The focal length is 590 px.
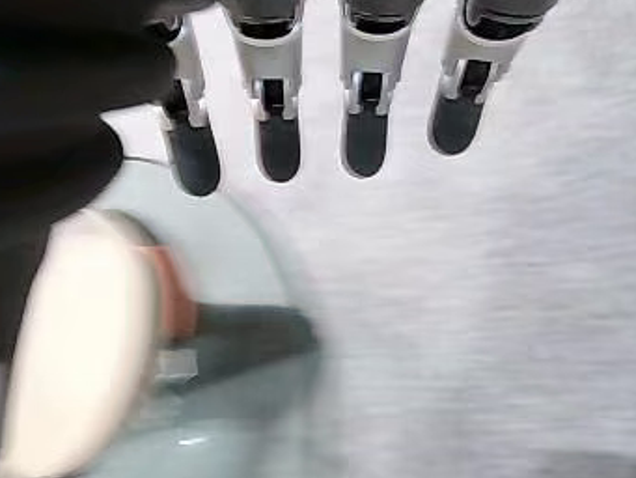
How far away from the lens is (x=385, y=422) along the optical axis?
2.206ft

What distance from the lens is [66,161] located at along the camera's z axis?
0.066 metres

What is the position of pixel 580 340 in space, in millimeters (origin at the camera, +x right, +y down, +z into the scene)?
(278, 109, 612)

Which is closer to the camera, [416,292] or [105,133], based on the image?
[105,133]

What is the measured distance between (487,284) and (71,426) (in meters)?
0.475

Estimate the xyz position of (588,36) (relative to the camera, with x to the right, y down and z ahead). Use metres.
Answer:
(0.328, -0.241, 0.742)

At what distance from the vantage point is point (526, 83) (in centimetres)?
75.7

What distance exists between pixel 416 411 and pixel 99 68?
0.650 metres

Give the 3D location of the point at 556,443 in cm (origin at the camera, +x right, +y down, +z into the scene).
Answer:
(24.5, 21.0, 58.3)

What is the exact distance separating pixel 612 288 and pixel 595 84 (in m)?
0.250

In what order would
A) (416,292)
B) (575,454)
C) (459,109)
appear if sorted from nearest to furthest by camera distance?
(459,109) → (575,454) → (416,292)

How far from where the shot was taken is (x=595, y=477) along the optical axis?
556mm

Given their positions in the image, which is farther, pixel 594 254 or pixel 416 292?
pixel 416 292

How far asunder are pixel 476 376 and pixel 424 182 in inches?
10.30

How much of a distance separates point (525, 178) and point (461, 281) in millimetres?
143

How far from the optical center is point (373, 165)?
0.209 meters

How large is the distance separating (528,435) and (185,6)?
0.623m

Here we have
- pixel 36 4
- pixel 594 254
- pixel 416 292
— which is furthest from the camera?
pixel 416 292

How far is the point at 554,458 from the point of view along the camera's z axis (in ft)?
1.900

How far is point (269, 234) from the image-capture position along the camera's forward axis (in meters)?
0.864

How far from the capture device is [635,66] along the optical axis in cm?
69.9

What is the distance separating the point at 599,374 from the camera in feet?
1.939
